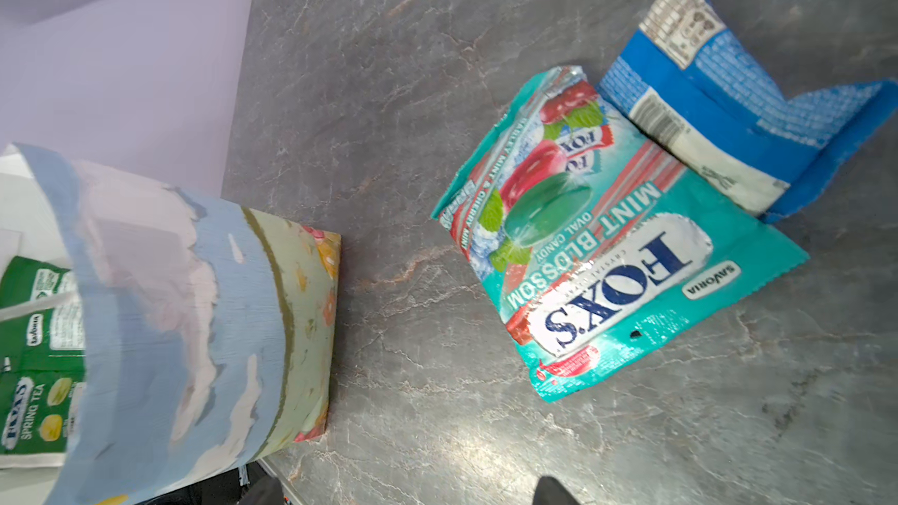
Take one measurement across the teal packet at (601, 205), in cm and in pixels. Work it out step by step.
Physical size ≈ 17.2 cm
Edges: (528, 82), (678, 334)
Size in pixels = √((678 − 528)² + (334 − 82)²) = 293 px
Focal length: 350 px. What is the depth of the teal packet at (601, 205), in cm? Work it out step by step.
Distance = focal length × physical size ÷ size in pixels = 350 × 17.2 ÷ 293 = 20.5 cm
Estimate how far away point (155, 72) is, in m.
0.574
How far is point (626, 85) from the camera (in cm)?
19.9
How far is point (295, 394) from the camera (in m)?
0.278
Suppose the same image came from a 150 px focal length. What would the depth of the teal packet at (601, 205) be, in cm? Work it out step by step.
Distance = focal length × physical size ÷ size in pixels = 150 × 17.2 ÷ 293 = 8.8 cm
